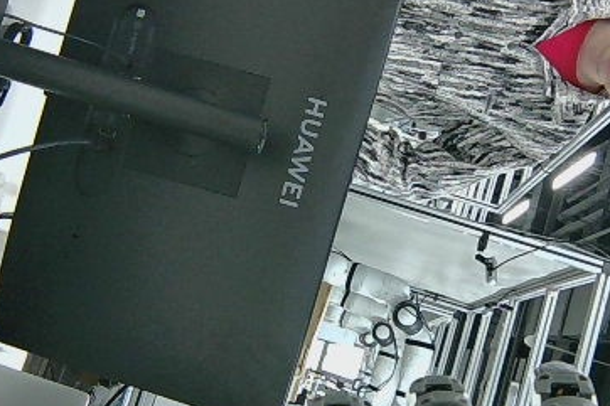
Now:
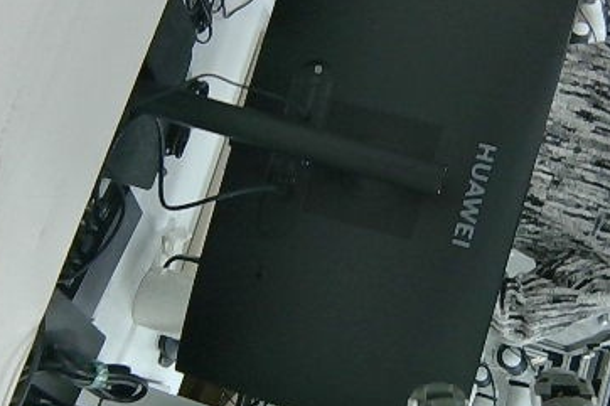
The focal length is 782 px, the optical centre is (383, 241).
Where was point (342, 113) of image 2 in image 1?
[165, 62]
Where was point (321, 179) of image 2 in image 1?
[142, 133]
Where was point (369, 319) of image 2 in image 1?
[194, 282]
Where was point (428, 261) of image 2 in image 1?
[256, 222]
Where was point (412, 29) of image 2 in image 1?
out of view
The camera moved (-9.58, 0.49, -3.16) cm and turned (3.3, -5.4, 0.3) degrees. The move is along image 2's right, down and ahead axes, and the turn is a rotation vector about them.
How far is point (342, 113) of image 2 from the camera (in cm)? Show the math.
In image 1: (165, 62)
Lens distortion: small
Corrected for the turn = (165, 62) rotated by (-3.3, 5.4, -0.3) degrees = (244, 113)
Shift in x = 244 - 342 = -98 px
Pixels from centre = 244 - 383 = -139 px
Depth = (focal length * move right - pixels from centre * move ahead) / shift = (782 * (-9.58) - (-139) * (-3.16)) / (-98) = (-7491.56 - 439.24) / (-98) = -7930.8 / (-98) = 80.9 cm
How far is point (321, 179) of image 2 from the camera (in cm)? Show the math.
In image 1: (142, 133)
Lens distortion: small
Corrected for the turn = (142, 133) rotated by (-3.3, 5.4, -0.3) degrees = (221, 182)
Shift in x = 221 - 321 = -100 px
Pixels from centre = 221 - 383 = -162 px
Depth = (focal length * move right - pixels from centre * move ahead) / shift = (782 * (-9.58) - (-162) * (-3.16)) / (-100) = (-7491.56 - 511.92) / (-100) = -8003.48 / (-100) = 80.0 cm
